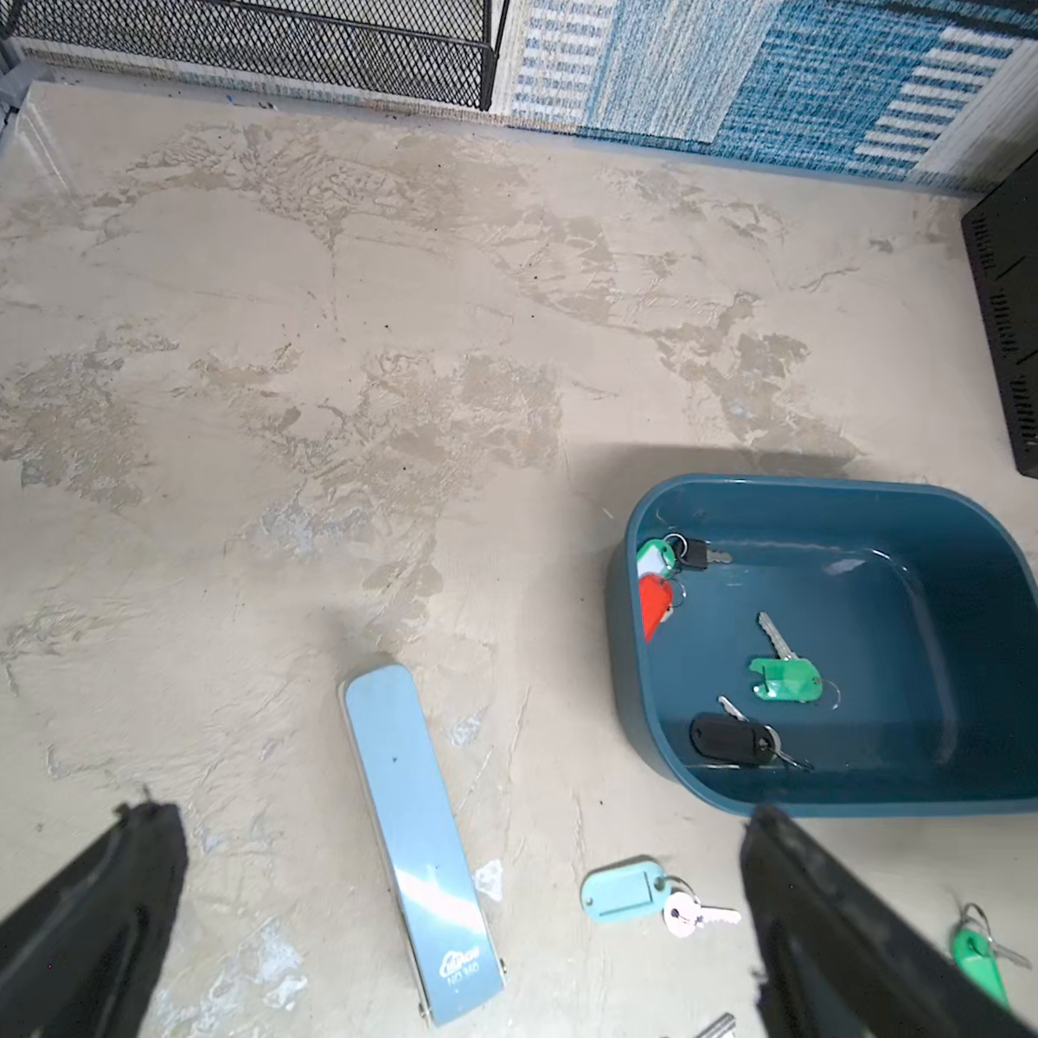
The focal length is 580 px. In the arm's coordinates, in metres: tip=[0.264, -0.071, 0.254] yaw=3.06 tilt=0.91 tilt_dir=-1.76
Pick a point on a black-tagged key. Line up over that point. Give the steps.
Black-tagged key: pixel (727, 740)
Going straight down, the gripper lands at: (407, 807)
Offset right in the picture ≈ 0.188 m
Offset up in the picture ≈ 0.031 m
Picture right, in the arm's axes = (cos(yaw), sin(yaw)) = (cos(3.06), sin(3.06)) = (-0.997, 0.082)
Picture up, in the arm's axes = (-sin(yaw), cos(yaw)) = (-0.082, -0.997)
Move = offset right × picture right + offset up × picture up = 0.188 × (-0.997, 0.082) + 0.031 × (-0.082, -0.997) = (-0.190, -0.015) m
New position = tip + move = (0.264, -0.071) + (-0.190, -0.015) = (0.074, -0.086) m
Distance to move = √((-0.190)² + (-0.015)²) = 0.191 m
Lined up before moving (within 0.02 m)? 0.191 ≥ 0.02, so no
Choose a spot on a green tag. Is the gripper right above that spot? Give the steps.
Green tag: pixel (791, 682)
Going straight down, the gripper lands at: (407, 807)
Offset right in the picture ≈ 0.234 m
Offset up in the picture ≈ 0.062 m
Picture right, in the arm's axes = (cos(yaw), sin(yaw)) = (cos(3.06), sin(3.06)) = (-0.997, 0.082)
Picture up, in the arm's axes = (-sin(yaw), cos(yaw)) = (-0.082, -0.997)
Move = offset right × picture right + offset up × picture up = 0.234 × (-0.997, 0.082) + 0.062 × (-0.082, -0.997) = (-0.238, -0.043) m
New position = tip + move = (0.264, -0.071) + (-0.238, -0.043) = (0.026, -0.114) m
Distance to move = √((-0.238)² + (-0.043)²) = 0.242 m
Lined up (within 0.02 m)? 0.242 ≥ 0.02, so no
